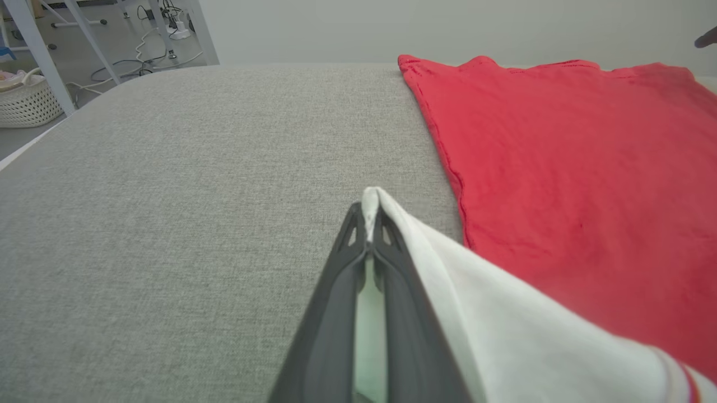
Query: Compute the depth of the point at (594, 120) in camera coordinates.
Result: Approximately 236 mm.
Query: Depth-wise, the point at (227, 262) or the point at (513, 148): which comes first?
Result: The point at (227, 262) is the nearer one.
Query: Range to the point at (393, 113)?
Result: The depth is 240 mm.
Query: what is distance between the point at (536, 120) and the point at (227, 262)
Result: It's about 262 mm.
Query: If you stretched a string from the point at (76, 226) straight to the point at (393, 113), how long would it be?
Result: I'd say 242 mm.
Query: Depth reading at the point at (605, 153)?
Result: Around 202 mm.
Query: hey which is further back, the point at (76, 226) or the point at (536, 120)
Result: The point at (536, 120) is deeper.
